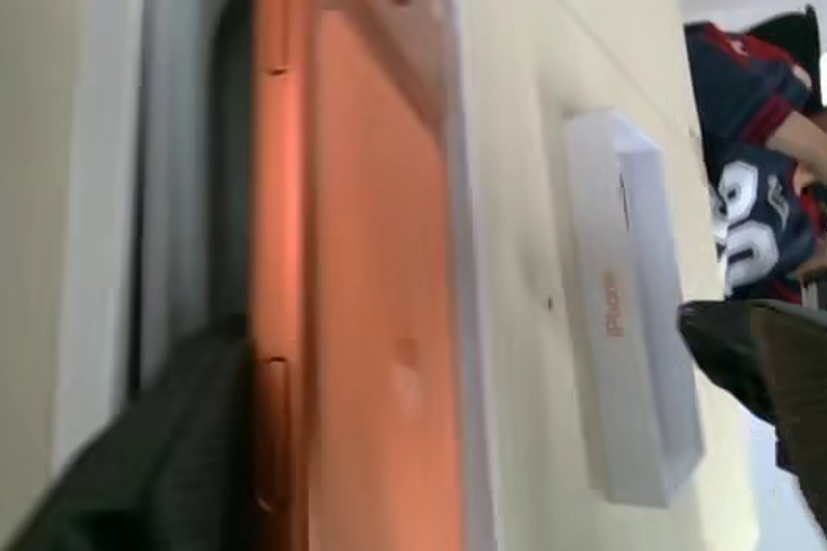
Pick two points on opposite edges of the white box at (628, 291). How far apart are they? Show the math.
Actual size: about 18.7 cm
Edge pixels: (605, 112), (657, 505)
Apparent size = sqrt((657 - 605)^2 + (505 - 112)^2) = 396 px
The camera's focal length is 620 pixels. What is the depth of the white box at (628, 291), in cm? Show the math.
Depth = focal length * actual size / apparent size = 620 * 18.7 / 396 = 29.3 cm
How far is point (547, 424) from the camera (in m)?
0.241
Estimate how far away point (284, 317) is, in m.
0.079
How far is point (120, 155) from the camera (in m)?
0.088
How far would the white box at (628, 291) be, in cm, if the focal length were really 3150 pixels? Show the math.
Depth = focal length * actual size / apparent size = 3150 * 18.7 / 396 = 148.8 cm
